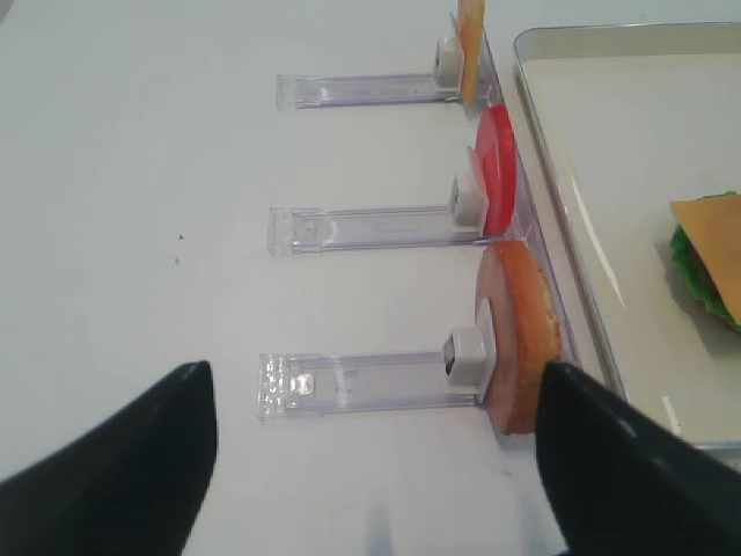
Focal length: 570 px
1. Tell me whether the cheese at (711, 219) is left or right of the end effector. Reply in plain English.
The answer is right.
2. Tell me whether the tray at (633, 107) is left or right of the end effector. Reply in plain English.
The answer is right.
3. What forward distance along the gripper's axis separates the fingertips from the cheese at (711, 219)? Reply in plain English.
0.222 metres from the fingertips.
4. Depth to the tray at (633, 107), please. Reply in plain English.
Around 0.470 metres.
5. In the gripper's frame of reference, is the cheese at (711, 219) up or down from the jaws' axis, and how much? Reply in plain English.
It's 0.036 metres down in the gripper's frame.
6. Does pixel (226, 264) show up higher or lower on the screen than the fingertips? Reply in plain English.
In the frame, pixel (226, 264) appears higher than the fingertips.
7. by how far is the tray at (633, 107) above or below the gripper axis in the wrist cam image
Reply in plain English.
Shift 0.010 metres up to line up.
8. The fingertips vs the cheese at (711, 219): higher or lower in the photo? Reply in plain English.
In the photo, the fingertips appear lower than the cheese at (711, 219).
